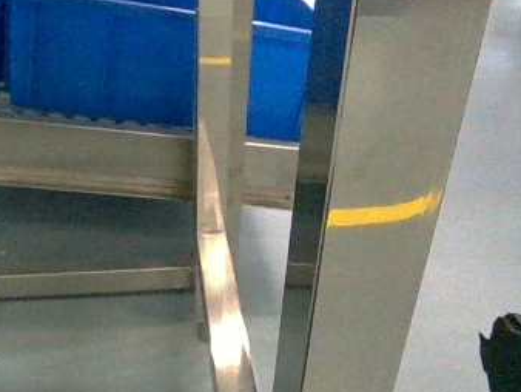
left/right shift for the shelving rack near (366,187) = Right: 0.049 m.
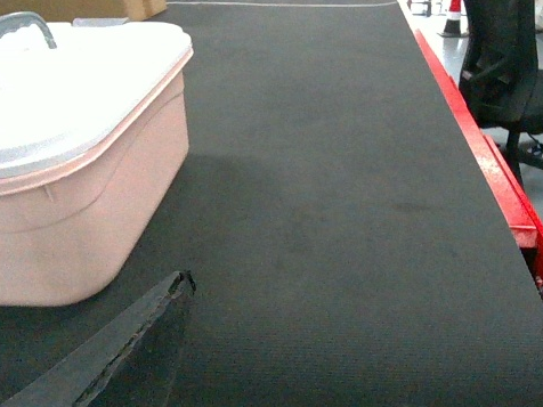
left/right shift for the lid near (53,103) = Left: 0.217 m.
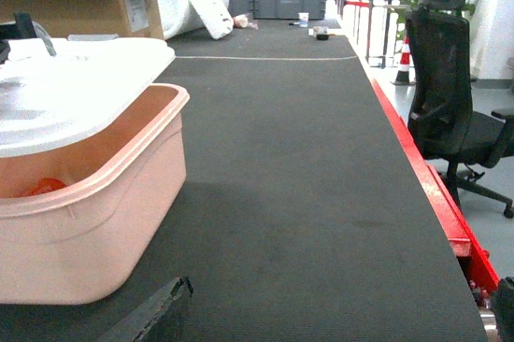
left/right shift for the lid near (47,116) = Left: 0.210 m.
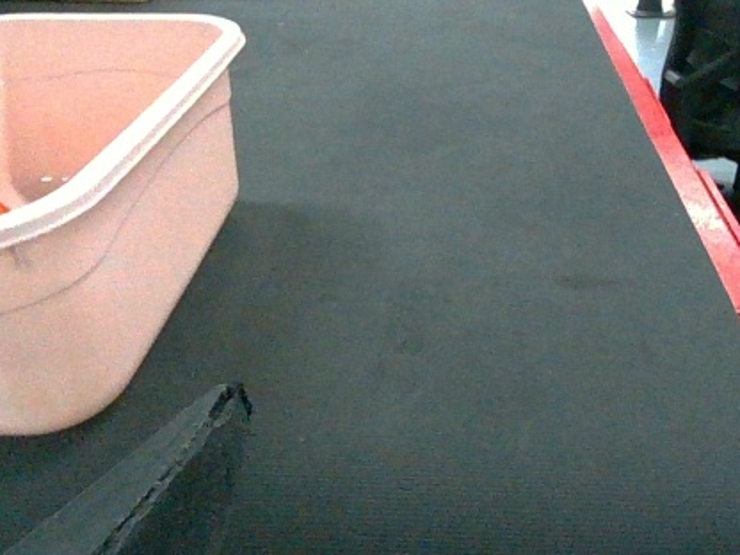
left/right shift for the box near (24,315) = Left: 0.210 m.
